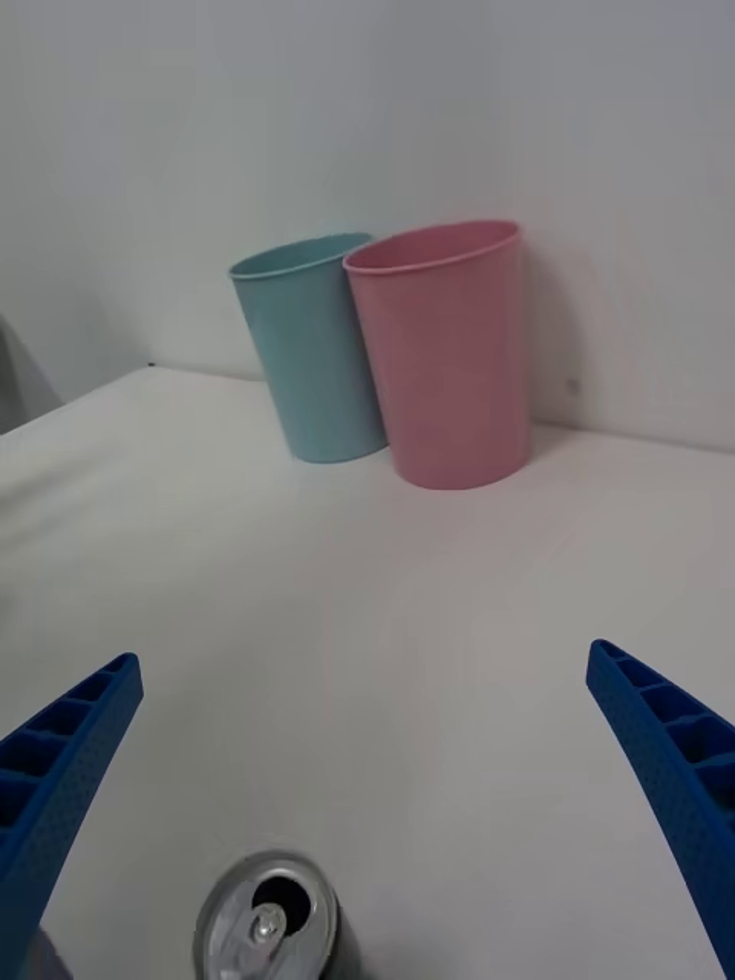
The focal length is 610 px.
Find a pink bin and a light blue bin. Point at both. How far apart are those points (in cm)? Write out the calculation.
Pink bin: pixel (444, 342), depth ≈ 52.2 cm
Light blue bin: pixel (302, 317), depth ≈ 61.2 cm
Gap in the image plane ≈ 14.0 cm
Depth gap = 61.2 − 52.2 = 9.0 cm
Distance = √(gap in the image plane² + depth gap²) = √(14.0² + 9.0²) = 16.6 cm
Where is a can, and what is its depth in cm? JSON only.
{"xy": [268, 913], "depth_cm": 21.3}
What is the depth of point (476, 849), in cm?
31.2
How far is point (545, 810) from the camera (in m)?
0.322
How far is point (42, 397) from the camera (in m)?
1.777
